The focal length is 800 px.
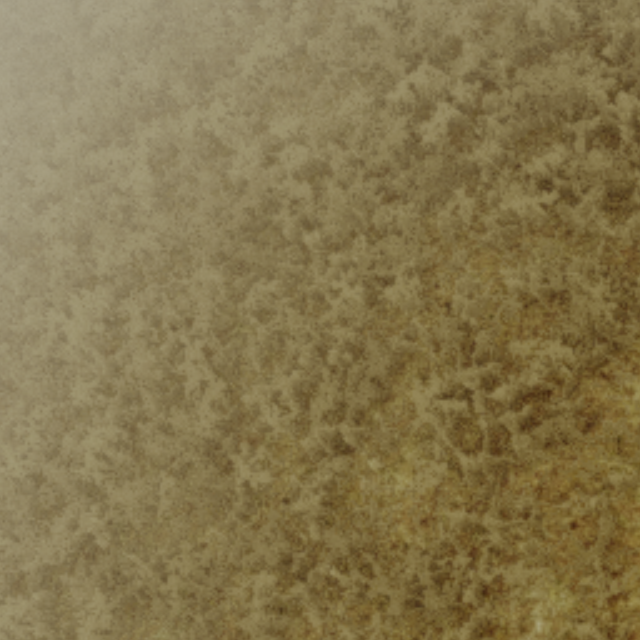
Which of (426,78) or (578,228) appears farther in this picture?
(426,78)

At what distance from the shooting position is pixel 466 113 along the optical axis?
29.2 ft

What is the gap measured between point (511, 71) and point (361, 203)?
226cm

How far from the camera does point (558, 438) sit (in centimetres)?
697

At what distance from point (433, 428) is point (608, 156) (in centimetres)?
312

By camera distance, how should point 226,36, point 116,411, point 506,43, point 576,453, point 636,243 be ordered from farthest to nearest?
point 226,36
point 116,411
point 506,43
point 636,243
point 576,453

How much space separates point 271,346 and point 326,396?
2.98 feet

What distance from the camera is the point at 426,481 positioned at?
7110mm

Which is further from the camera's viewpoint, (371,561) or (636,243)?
(636,243)

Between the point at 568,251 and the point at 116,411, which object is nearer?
the point at 568,251

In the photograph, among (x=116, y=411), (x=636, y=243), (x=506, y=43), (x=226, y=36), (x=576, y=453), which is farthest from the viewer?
(x=226, y=36)

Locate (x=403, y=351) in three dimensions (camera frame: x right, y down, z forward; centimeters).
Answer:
(79, 25, 809)

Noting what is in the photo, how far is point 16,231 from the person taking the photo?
11.1 meters

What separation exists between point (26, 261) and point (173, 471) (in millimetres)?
4338

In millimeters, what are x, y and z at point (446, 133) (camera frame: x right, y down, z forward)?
(1347, -2077, 8698)

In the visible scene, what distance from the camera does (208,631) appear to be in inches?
308

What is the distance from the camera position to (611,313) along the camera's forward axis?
671 centimetres

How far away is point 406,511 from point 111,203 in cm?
572

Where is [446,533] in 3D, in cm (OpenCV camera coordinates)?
(100, 171, 707)

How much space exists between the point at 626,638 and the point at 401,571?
5.88 ft

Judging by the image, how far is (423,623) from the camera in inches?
281

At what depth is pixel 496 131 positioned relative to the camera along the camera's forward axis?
8.21m

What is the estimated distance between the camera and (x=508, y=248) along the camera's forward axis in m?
8.07
